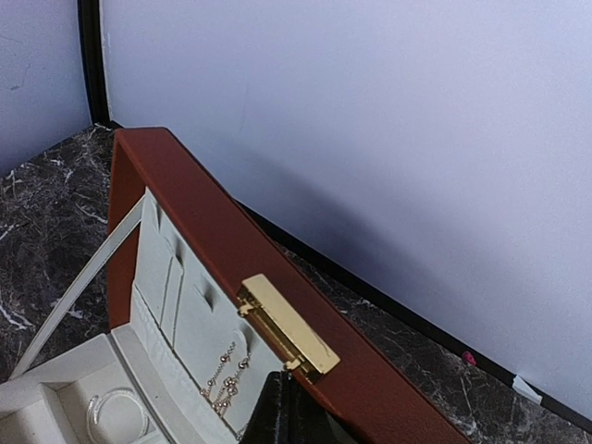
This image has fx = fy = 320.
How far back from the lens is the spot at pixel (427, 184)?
about 27.2 cm
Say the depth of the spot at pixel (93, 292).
about 29.2 cm
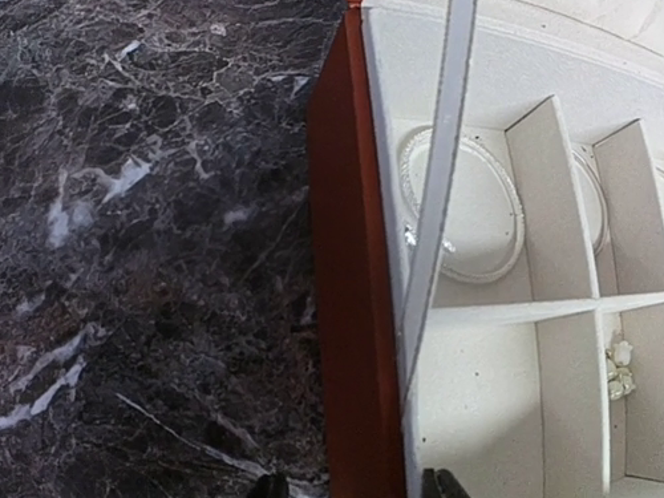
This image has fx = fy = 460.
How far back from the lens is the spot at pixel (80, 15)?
about 15.5 cm
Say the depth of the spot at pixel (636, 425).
about 15.3 cm
